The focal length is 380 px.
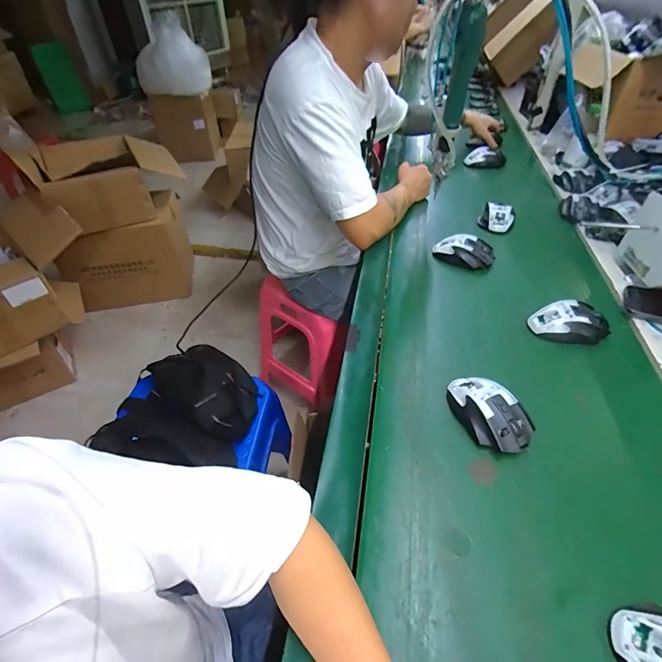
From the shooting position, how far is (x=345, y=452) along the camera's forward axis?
45.6 cm

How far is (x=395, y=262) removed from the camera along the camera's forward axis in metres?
0.792

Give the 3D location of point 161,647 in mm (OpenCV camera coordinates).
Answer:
(-125, 234, 277)

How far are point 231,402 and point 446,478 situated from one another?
0.417 m

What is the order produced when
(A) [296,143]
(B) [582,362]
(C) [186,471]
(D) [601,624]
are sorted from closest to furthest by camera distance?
1. (C) [186,471]
2. (D) [601,624]
3. (B) [582,362]
4. (A) [296,143]

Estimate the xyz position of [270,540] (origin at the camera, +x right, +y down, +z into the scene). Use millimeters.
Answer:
(-52, 178, 320)

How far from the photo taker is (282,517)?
339mm

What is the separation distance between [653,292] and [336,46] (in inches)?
29.07

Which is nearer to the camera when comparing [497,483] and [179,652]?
[179,652]

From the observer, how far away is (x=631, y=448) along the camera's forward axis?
0.608 m

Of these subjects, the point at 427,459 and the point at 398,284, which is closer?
the point at 427,459

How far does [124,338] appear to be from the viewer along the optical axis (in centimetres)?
181.7

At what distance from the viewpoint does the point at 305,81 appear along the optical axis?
648 millimetres

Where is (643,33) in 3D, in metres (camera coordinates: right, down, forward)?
(0.836, -0.794, 1.021)

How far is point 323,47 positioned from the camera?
0.709 metres

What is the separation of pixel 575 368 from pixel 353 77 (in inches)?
28.21

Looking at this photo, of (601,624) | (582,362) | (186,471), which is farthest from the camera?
(582,362)

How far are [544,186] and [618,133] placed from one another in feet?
0.665

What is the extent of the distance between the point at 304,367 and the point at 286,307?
51.1 cm

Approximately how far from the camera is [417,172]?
3.100ft

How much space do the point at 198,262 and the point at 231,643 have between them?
7.256 feet

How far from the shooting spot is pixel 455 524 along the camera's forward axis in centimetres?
40.6

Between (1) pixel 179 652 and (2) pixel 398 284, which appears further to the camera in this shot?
(2) pixel 398 284
